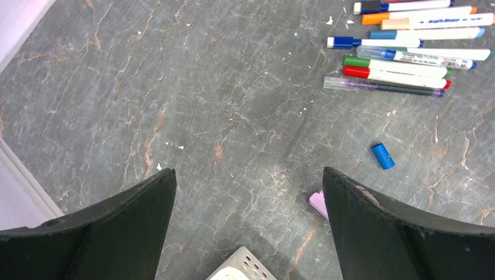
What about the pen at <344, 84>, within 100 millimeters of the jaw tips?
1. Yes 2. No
2

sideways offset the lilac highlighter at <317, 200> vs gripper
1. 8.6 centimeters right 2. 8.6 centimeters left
1

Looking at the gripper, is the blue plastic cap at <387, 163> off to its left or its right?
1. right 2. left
1

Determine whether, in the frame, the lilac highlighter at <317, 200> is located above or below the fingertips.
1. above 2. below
2

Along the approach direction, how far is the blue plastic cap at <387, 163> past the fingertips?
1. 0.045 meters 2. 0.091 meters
2

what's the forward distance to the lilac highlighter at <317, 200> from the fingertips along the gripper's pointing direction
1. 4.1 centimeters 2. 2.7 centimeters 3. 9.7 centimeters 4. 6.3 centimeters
4

